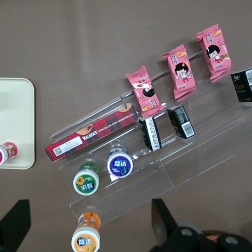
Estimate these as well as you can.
Vertical fingertip aim correction toward the orange-capped bottle at (86,237) (wrist cam): Down
the orange-capped bottle at (86,237) depth (from camera): 391 mm
left or right from the gripper to the orange-capped bottle at (86,237): Left
